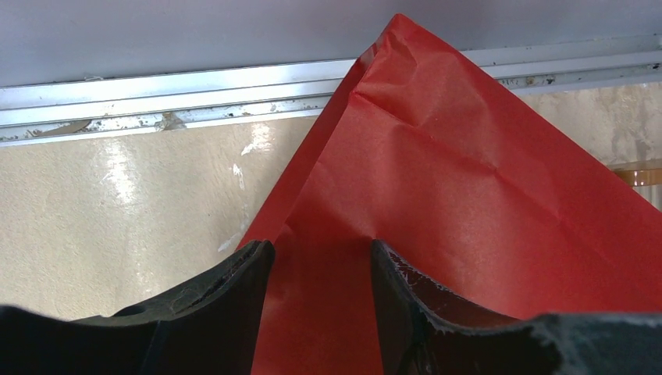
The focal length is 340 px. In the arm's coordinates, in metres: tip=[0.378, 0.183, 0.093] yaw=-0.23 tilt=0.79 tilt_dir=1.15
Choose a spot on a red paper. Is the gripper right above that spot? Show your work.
Red paper: at (433, 168)
Where the gripper would land: (316, 241)
Offset right in the image ≈ 0.059 m
Offset up in the image ≈ 0.034 m
Image right, in the arm's axes = (cos(yaw), sin(yaw)) = (cos(-0.23), sin(-0.23)) = (0.974, -0.228)
Image up, in the arm's axes = (-sin(yaw), cos(yaw)) = (0.228, 0.974)
Move = offset right × image right + offset up × image up = 0.059 × (0.974, -0.228) + 0.034 × (0.228, 0.974) = (0.065, 0.020) m
New position = tip + move = (0.378, 0.183) + (0.065, 0.020) = (0.443, 0.203) m
Length of the move = √(0.065² + 0.020²) = 0.068 m
Lined up (within 0.02 m)? 0.068 ≥ 0.02, so no
